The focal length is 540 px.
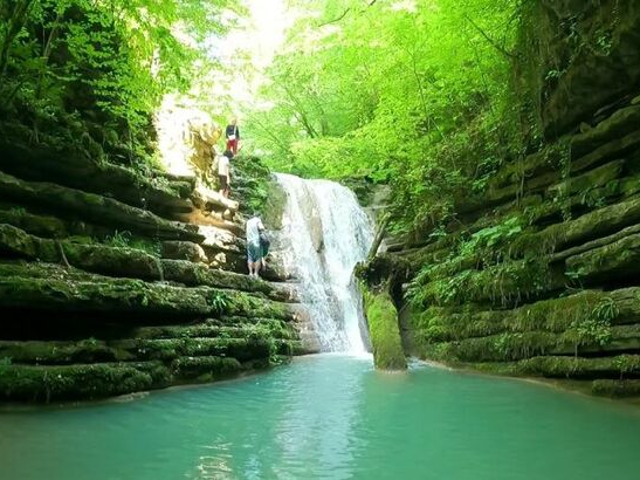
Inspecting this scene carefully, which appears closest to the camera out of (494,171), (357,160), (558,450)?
(558,450)

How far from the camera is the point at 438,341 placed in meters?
11.2

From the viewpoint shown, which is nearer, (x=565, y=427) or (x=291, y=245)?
(x=565, y=427)

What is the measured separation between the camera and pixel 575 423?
5.25m

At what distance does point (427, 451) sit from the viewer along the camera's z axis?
4.51 metres

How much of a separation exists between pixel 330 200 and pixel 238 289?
8.83 meters

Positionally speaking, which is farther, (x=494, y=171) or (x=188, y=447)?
(x=494, y=171)

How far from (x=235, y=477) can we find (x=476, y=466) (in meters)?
1.79

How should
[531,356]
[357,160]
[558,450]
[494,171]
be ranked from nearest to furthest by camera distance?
[558,450]
[531,356]
[494,171]
[357,160]

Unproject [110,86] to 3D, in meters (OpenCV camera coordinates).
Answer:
(-3.91, -2.88, 10.42)

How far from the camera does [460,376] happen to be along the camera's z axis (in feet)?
30.1

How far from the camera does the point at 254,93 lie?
24551 mm

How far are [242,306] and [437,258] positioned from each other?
184 inches

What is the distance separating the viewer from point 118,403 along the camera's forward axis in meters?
6.86

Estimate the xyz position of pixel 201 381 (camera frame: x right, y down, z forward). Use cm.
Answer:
(-188, 225, 878)

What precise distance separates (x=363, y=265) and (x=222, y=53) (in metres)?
6.47

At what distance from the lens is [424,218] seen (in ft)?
43.6

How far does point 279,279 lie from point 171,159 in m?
4.66

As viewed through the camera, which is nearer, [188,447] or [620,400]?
[188,447]

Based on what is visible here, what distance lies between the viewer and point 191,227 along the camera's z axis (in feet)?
41.7

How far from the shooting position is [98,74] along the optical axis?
10518 millimetres

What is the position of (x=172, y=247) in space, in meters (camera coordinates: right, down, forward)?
(-3.17, 0.16, 11.92)

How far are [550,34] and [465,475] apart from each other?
25.6 ft
